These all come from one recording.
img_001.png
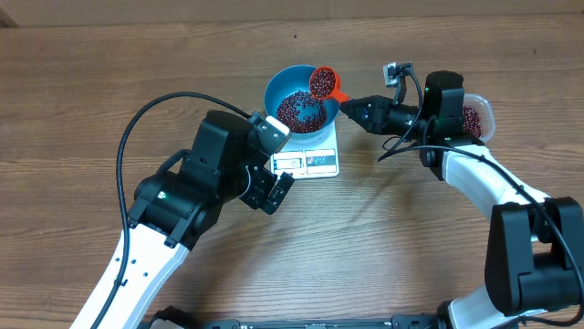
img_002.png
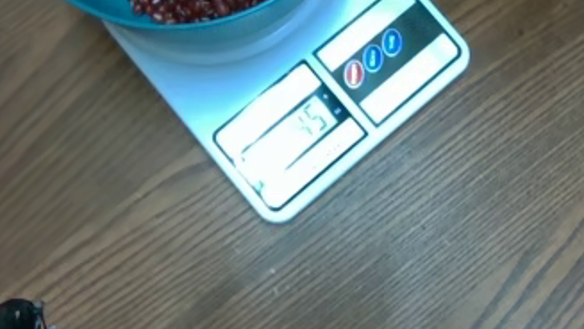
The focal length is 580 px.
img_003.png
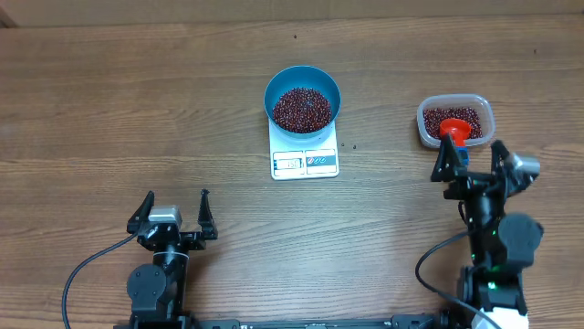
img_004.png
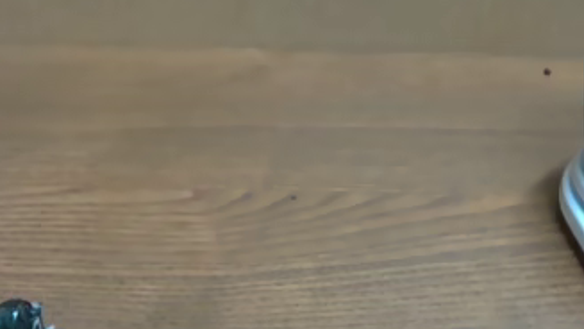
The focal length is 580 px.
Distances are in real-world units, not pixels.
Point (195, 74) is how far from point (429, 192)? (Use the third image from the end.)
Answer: 14.8 centimeters
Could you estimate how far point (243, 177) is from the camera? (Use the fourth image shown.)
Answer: 42.5 centimeters
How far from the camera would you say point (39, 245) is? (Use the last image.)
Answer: 37.1 centimeters
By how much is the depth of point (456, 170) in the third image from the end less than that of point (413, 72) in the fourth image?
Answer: 23.6 centimeters
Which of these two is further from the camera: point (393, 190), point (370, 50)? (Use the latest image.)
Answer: point (370, 50)
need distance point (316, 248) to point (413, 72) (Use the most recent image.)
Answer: 27.1 centimeters
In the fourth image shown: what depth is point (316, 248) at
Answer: 36.1 centimeters
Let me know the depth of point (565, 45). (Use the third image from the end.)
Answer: 33.7 centimeters
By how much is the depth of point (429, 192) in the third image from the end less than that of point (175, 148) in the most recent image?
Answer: 12.9 centimeters
